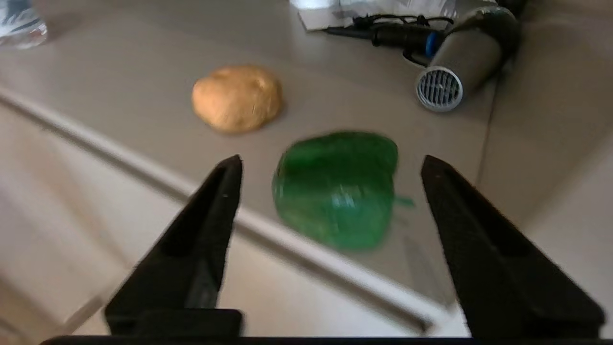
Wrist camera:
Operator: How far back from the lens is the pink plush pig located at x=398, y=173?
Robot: pink plush pig not found
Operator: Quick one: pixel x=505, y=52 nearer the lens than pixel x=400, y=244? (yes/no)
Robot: no
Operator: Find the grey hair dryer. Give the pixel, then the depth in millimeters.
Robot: x=459, y=66, 285 millimeters
